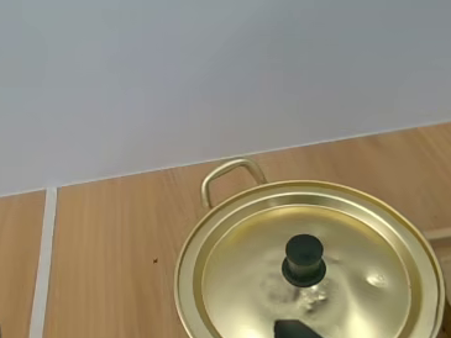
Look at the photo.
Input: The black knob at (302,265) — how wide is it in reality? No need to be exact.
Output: 1 in
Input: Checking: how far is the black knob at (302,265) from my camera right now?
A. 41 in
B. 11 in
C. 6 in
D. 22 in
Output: B
